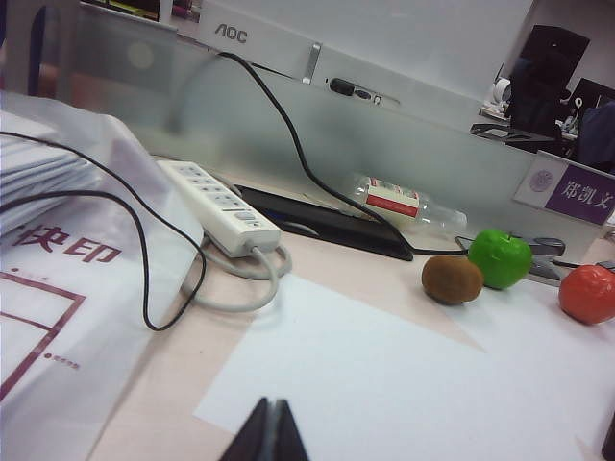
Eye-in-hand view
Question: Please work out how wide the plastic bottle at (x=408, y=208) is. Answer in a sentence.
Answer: To fit around the plastic bottle at (x=408, y=208), the fingers should spread 2.4 in.

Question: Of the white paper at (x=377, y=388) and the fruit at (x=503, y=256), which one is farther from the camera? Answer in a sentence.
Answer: Seen from the camera, of the fruit at (x=503, y=256) and the white paper at (x=377, y=388) the further one is the fruit.

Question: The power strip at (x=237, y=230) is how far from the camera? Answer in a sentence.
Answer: The depth of the power strip at (x=237, y=230) is 17.1 in.

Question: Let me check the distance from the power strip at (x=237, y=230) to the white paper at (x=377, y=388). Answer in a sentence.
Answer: As the crow flies, the power strip at (x=237, y=230) to the white paper at (x=377, y=388) is 7.8 in.

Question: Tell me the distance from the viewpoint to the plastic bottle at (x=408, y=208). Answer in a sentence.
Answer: From the lens, the plastic bottle at (x=408, y=208) is about 25.7 in away.

